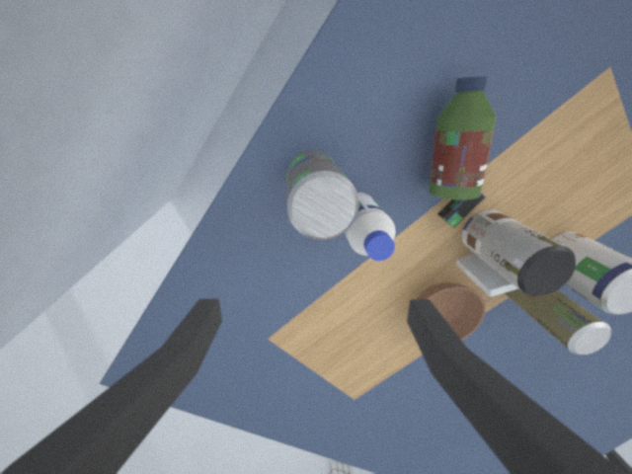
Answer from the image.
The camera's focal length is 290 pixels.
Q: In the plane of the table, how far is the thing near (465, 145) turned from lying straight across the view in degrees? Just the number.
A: 87
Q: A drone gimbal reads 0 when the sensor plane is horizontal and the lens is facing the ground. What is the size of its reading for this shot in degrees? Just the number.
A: 26
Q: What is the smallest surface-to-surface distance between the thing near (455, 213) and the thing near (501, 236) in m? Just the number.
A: 0.017
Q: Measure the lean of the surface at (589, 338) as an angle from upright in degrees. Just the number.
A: 90
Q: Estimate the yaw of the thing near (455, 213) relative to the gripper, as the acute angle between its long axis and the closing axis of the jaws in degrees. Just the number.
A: 52
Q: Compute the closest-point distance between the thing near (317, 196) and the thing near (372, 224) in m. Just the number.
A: 0.019
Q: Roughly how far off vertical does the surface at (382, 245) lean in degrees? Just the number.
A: 90
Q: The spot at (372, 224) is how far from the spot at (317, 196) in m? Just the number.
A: 0.083
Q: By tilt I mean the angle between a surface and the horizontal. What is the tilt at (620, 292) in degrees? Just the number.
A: 0
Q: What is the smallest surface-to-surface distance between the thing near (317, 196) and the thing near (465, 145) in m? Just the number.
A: 0.113
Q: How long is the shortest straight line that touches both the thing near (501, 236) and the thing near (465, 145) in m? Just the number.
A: 0.050
